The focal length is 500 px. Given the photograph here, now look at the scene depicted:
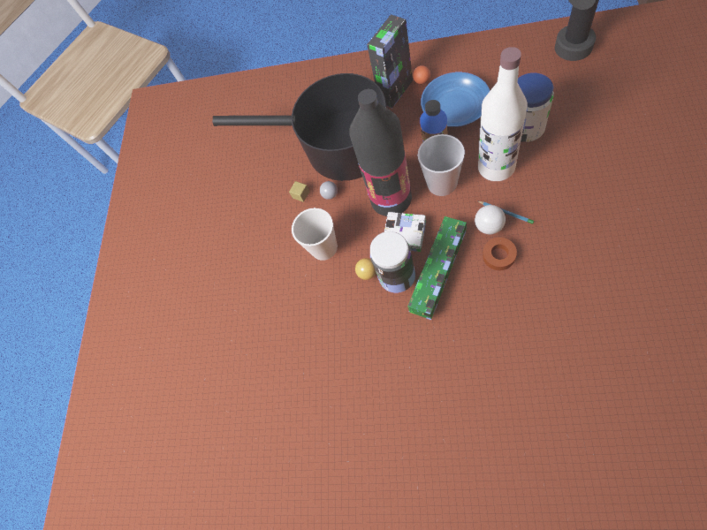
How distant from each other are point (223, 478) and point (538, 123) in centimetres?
90.4

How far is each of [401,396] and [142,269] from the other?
63.5 cm

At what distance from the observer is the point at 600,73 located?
107.4cm

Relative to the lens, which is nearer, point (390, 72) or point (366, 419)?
point (366, 419)

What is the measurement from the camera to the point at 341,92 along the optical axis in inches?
43.64

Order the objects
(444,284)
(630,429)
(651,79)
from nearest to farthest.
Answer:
(630,429), (444,284), (651,79)

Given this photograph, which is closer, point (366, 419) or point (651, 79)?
point (366, 419)

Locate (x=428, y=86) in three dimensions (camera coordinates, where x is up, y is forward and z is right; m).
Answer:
(0.402, 1.113, 0.168)

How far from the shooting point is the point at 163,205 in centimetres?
116.0

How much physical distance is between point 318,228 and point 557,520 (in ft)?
2.167

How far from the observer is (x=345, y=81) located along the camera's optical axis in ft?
3.540

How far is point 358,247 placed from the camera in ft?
3.348

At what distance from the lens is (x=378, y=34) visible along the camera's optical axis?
1.005 m

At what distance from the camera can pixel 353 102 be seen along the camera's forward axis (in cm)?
113.4

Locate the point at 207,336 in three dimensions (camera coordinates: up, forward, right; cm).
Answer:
(-14.6, 100.6, -29.7)

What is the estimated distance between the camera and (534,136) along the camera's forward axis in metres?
1.022

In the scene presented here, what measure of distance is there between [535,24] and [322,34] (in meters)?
1.334
